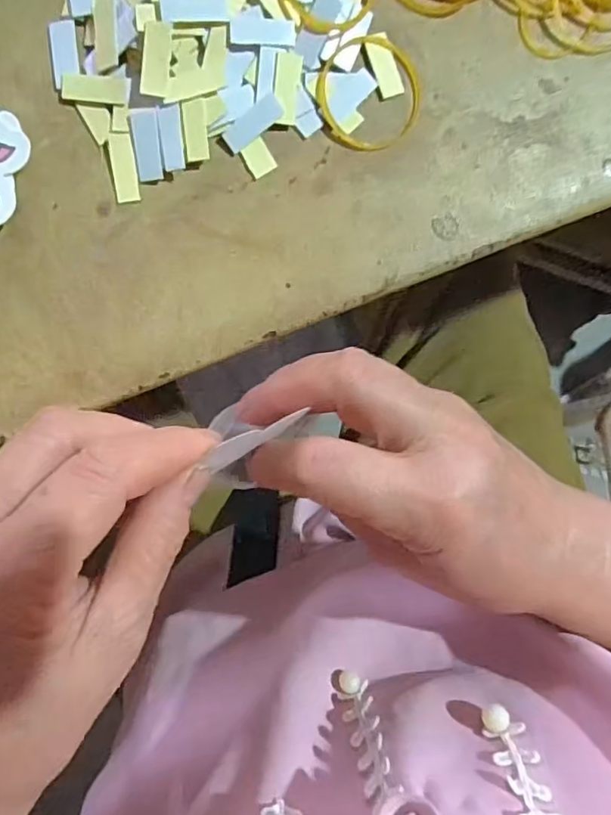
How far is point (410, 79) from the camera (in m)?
0.248
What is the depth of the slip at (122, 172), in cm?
24.6
